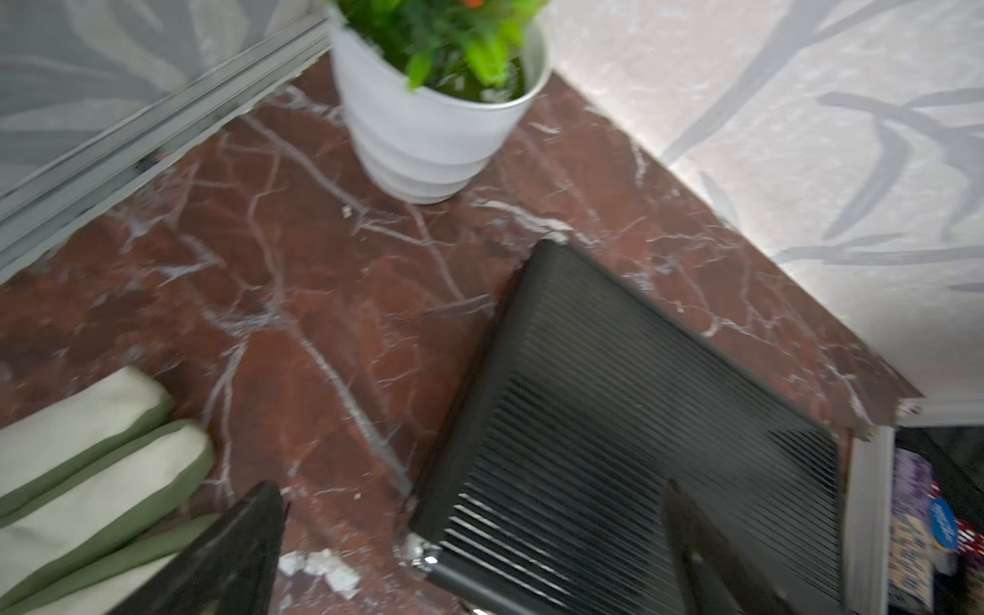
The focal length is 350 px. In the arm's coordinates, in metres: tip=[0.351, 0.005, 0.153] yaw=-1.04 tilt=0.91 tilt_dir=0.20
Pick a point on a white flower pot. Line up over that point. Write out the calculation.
White flower pot: pixel (428, 137)
Going straight down, the gripper lands at: (404, 474)
Gap right in the image ≈ -0.015 m (measured parallel to the ground, though from here the point appears right of the landing spot)
Gap up in the image ≈ 0.164 m
Image right, in the arm's axes = (cos(yaw), sin(yaw)) = (cos(-1.04), sin(-1.04)) = (0.506, -0.862)
Image up, in the arm's axes = (-sin(yaw), cos(yaw)) = (0.862, 0.506)
Move = gap right × image right + gap up × image up = -0.015 × (0.506, -0.862) + 0.164 × (0.862, 0.506) = (0.134, 0.096) m
Goal = tip + move = (0.351, 0.005) + (0.134, 0.096) = (0.485, 0.101) m
Length of the move = √(0.134² + 0.096²) = 0.165 m
Lined up already (within 0.02 m)? 0.165 ≥ 0.02, so no
